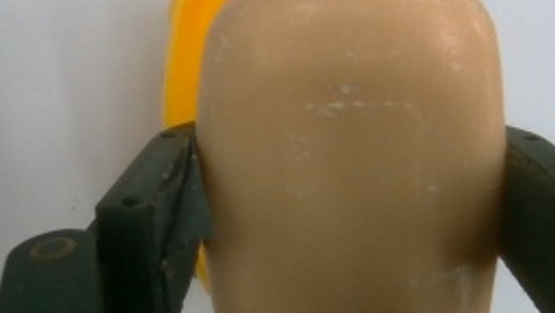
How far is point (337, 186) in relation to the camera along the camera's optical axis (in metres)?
0.078

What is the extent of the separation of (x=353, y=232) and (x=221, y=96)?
0.032 m

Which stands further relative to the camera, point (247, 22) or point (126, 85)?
point (126, 85)

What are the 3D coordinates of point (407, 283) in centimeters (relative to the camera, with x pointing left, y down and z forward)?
(-2.3, 2.2, 8.3)

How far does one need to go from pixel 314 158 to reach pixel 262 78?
0.016 m

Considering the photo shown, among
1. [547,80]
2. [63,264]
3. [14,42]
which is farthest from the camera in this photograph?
[547,80]

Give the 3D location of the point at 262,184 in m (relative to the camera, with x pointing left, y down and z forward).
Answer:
(0.002, 0.005, 0.081)

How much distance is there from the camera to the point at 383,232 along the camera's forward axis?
80 millimetres

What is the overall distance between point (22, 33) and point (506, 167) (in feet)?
0.473

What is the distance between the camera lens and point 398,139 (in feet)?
0.249

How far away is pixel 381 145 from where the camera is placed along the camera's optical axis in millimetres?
76

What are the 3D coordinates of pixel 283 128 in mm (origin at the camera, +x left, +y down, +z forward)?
(-1, -5, 77)

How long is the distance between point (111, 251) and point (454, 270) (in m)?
0.058

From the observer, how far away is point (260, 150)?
7.9cm

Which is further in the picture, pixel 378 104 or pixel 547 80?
pixel 547 80

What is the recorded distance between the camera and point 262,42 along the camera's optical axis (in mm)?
75

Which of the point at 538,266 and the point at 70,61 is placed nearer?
the point at 538,266

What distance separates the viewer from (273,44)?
7.4cm

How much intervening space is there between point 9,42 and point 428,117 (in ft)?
0.438

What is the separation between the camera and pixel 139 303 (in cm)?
7.3

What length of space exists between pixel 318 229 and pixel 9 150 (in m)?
0.116

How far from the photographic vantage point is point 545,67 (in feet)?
0.766

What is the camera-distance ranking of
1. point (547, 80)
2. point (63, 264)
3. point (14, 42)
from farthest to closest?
point (547, 80)
point (14, 42)
point (63, 264)
